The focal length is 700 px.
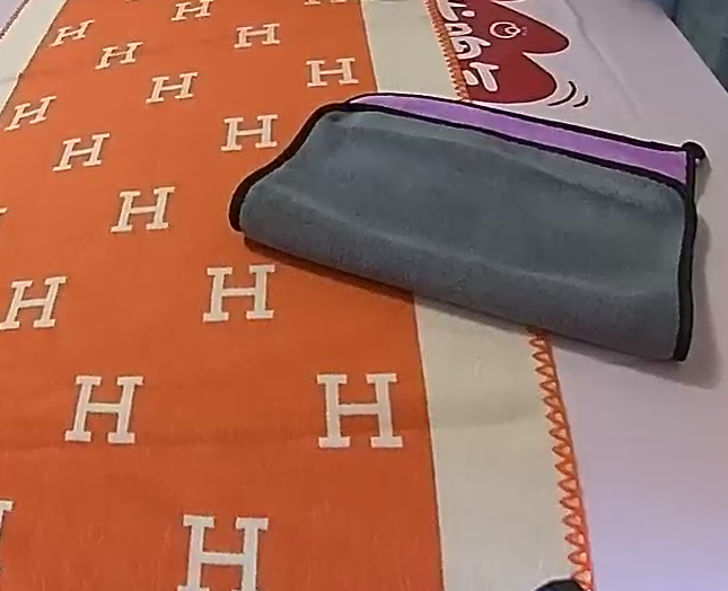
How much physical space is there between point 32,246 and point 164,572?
0.939 ft

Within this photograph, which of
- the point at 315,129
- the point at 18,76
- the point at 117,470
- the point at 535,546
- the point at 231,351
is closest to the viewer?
the point at 535,546

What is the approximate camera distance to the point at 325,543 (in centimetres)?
31.9

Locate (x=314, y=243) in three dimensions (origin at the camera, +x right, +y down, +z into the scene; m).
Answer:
(-0.031, -0.033, 0.431)

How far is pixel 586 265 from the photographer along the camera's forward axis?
40.9 cm

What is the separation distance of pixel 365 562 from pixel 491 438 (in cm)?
9.3

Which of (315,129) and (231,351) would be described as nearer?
(231,351)

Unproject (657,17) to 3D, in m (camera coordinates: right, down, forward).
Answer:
(0.328, -0.305, 0.663)

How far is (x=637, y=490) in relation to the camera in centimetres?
32.9

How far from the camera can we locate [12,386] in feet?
1.28

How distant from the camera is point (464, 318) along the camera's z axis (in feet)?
1.33

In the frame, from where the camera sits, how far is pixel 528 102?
55.3 centimetres

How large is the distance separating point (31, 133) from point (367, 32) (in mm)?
336

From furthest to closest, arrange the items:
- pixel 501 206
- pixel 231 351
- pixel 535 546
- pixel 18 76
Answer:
pixel 18 76, pixel 501 206, pixel 231 351, pixel 535 546

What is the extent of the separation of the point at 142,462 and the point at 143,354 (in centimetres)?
7.6

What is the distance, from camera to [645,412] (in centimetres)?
35.9

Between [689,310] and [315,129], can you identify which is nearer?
[689,310]

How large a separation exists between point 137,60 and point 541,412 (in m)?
0.53

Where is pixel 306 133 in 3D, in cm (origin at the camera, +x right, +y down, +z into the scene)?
(-4.0, -12.2, 51.1)

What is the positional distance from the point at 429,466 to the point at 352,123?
0.28m

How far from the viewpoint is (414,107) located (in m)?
0.54

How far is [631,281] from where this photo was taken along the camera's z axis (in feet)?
1.29

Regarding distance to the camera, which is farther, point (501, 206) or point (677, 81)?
point (677, 81)
